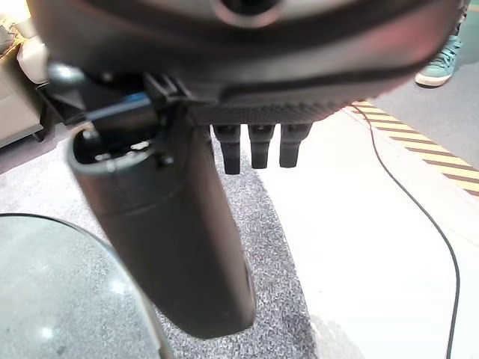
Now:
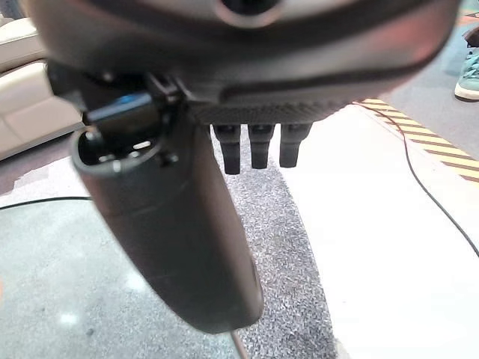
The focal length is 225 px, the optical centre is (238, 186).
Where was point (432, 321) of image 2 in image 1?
[404, 304]
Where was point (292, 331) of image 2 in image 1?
[271, 327]
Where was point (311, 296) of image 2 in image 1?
[288, 289]
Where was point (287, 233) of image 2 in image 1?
[263, 228]
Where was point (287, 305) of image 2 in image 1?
[265, 301]
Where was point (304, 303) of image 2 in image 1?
[282, 297]
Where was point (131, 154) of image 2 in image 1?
on the gripper
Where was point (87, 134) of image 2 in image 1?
on the gripper
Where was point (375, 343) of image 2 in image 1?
[351, 330]
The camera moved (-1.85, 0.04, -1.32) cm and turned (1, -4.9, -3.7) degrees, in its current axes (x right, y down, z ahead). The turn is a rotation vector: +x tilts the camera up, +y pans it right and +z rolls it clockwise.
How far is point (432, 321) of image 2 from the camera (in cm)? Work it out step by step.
In image 1: (404, 304)
Lens distortion: small
Without the rotation = (404, 304) rotated by (-1, 4.9, 3.7) degrees = (429, 330)
Disparity in y = 330 - 321 = 9 px, too small to triangulate
Depth: about 30.3 cm
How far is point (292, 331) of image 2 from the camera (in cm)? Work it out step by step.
In image 1: (271, 327)
Lens distortion: small
Without the rotation = (271, 327) rotated by (-1, 4.9, 3.7) degrees = (282, 337)
Disparity in x = 282 - 292 = -10 px
Pixels from centre = 282 - 238 = 44 px
Depth = (focal length * move right - pixels from centre * move ahead) / disparity = (225 * (-1.85) - 44 * (-1.32)) / (-10) = (-416.25 - (-58.08)) / (-10) = -358.17 / (-10) = 35.8 cm
